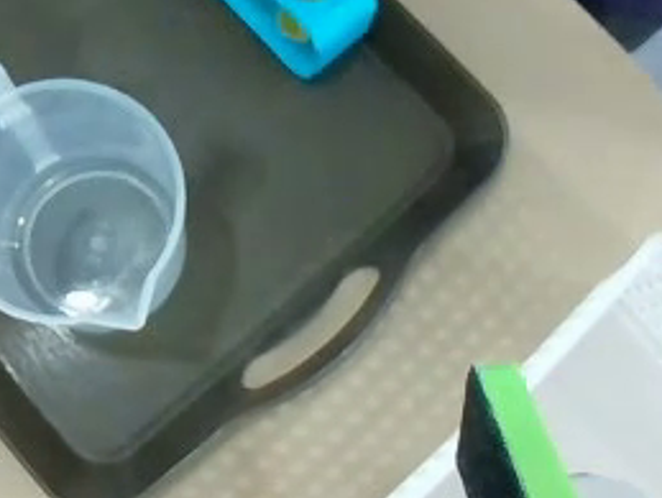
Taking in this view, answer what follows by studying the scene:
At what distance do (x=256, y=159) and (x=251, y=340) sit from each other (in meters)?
0.09

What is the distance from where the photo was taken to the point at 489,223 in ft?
1.56

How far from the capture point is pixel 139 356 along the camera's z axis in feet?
1.45

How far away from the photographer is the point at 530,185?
483 mm

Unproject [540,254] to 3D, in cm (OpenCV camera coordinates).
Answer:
(10.9, 0.4, 47.7)

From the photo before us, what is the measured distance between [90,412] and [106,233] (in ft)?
0.29

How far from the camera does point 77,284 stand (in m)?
0.44

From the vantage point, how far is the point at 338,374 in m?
0.46

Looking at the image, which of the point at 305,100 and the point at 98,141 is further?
the point at 305,100

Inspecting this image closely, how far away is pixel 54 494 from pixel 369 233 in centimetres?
19.7

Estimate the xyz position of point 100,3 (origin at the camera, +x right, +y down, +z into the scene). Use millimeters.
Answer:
(-121, -129, 468)

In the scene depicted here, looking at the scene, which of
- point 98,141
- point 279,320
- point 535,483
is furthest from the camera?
point 279,320

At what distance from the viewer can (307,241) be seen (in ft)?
1.51

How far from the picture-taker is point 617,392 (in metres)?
0.47

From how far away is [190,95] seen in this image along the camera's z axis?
465mm

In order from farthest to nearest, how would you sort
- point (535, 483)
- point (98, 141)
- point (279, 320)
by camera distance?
point (279, 320) → point (98, 141) → point (535, 483)

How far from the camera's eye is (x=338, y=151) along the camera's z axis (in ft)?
1.54

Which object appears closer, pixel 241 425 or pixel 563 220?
pixel 241 425

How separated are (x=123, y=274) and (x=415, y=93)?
6.92 inches

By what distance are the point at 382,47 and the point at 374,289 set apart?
0.13 meters

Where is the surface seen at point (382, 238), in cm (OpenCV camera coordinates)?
(2.6, -0.5, 46.2)

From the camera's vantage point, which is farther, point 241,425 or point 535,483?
point 241,425

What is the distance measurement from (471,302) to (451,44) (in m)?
0.14
